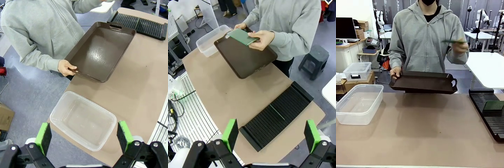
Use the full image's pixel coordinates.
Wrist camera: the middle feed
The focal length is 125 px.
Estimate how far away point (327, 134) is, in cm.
153.7
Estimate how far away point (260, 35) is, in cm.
55.2
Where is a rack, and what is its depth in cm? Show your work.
Location: (272, 120)
Edges: (268, 105), (286, 126)
Size in the image = sqrt((286 - 268)^2 + (126 - 105)^2) = 28 px
True size: about 17.6 cm
Depth = focal length * true size / size in the image = 125 * 17.6 / 28 = 78.6 cm
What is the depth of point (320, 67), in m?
1.637
